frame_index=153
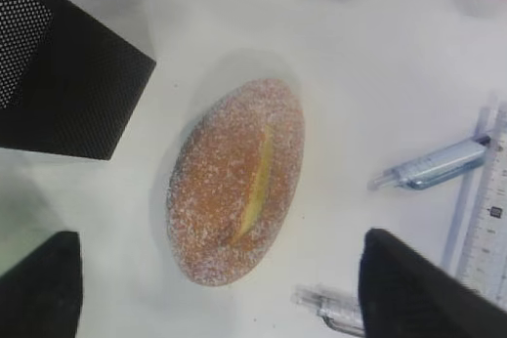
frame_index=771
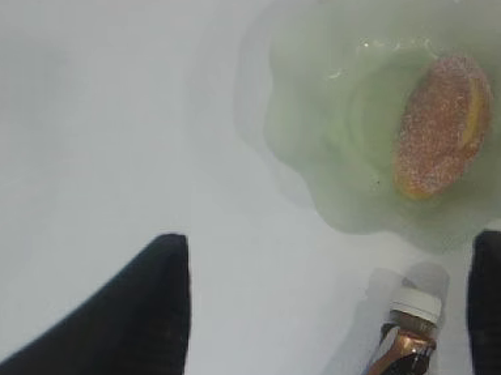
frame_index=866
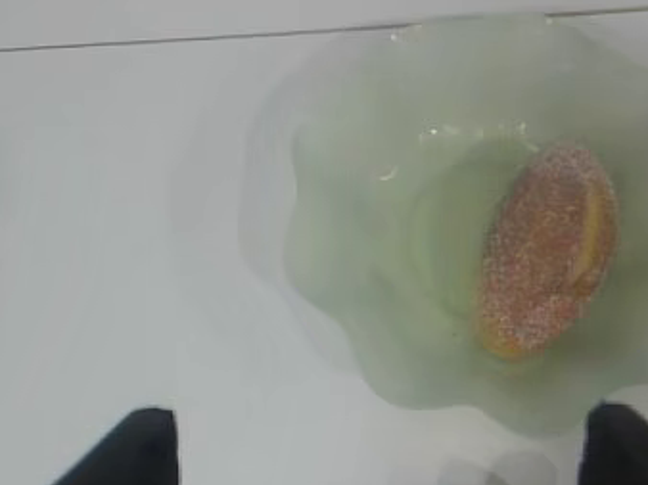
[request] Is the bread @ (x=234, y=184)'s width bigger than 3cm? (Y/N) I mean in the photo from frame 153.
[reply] Y
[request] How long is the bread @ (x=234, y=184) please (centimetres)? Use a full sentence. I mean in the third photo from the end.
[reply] The actual length of the bread @ (x=234, y=184) is close to 11.2cm.
